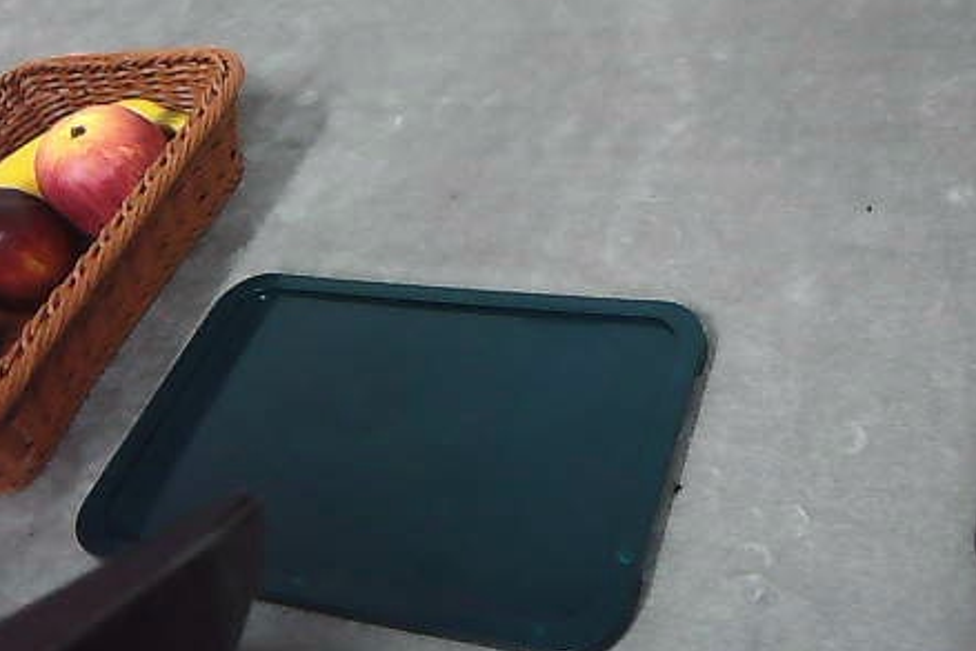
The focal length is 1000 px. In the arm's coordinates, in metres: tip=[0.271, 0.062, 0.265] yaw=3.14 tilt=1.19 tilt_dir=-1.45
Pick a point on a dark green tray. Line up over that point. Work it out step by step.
Dark green tray: pixel (456, 452)
Where the gripper would land: below the picture
Gap right in the picture: about -0.137 m
Gap up in the picture: about 0.191 m
Picture right, in the arm's axes = (cos(yaw), sin(yaw)) = (cos(3.14), sin(3.14)) = (-1.000, 0.002)
Picture up, in the arm's axes = (-sin(yaw), cos(yaw)) = (-0.002, -1.000)
Move = gap right * picture right + gap up * picture up = -0.137 * (-1.000, 0.002) + 0.191 * (-0.002, -1.000) = (0.137, -0.191) m
Target = tip + move = (0.271, 0.062) + (0.137, -0.191) = (0.408, -0.129) m
Distance to move = sqrt(0.137^2 + (-0.191)^2) = 0.235 m
Already lined up (within 0.02 m)? 0.235 >= 0.02, so no
